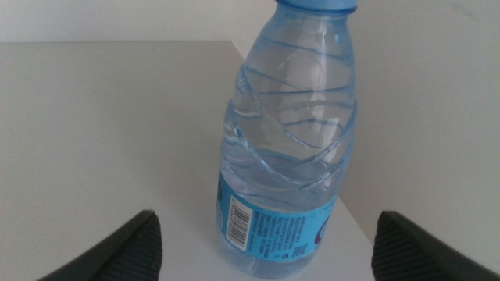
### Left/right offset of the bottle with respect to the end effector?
right: 0.7 centimeters

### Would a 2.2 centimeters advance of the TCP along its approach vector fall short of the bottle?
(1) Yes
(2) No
1

